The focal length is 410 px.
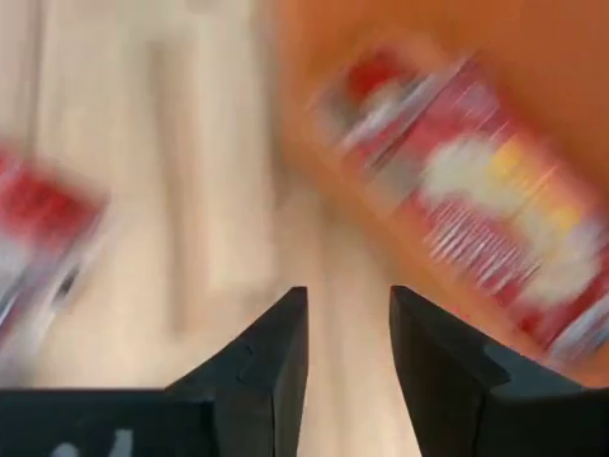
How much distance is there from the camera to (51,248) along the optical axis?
22.5 centimetres

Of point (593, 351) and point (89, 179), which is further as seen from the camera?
point (89, 179)

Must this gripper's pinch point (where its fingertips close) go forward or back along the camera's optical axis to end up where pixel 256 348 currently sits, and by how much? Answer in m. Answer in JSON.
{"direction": "back", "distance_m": 0.038}

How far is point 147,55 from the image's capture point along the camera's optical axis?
27.6 centimetres

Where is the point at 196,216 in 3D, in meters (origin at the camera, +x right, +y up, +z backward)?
(-0.066, 0.007, -0.254)

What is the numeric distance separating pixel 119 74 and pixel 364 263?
7.91 inches

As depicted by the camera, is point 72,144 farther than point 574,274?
Yes

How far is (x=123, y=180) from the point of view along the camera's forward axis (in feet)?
0.822

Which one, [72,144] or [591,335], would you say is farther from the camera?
[72,144]

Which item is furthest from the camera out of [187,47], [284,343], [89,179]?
[187,47]

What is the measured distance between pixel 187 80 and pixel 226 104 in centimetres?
3.1

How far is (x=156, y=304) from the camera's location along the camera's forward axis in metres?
0.236

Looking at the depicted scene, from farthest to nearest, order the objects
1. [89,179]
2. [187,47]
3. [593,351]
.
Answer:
[187,47]
[89,179]
[593,351]

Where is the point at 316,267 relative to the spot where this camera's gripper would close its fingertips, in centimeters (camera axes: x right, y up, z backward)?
(-0.6, -0.5, -15.1)

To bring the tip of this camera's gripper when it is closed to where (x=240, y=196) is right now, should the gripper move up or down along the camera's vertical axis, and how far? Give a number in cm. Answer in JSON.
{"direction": "up", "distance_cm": 4.0}

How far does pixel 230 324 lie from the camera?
24.1 cm

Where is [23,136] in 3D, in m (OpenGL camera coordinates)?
(-0.166, 0.054, -0.246)

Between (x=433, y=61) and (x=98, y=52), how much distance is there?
0.234 meters

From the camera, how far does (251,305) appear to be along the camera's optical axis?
0.807 feet

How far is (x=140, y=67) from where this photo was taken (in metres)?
0.273

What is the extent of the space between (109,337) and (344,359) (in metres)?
0.134

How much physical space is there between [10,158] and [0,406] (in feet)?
0.829

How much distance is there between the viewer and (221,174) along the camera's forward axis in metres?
0.264

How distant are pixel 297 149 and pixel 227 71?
0.090 meters

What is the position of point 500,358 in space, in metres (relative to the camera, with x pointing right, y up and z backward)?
(0.032, -0.021, -0.066)

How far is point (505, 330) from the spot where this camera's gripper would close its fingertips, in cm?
13.5

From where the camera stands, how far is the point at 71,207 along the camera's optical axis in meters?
0.234
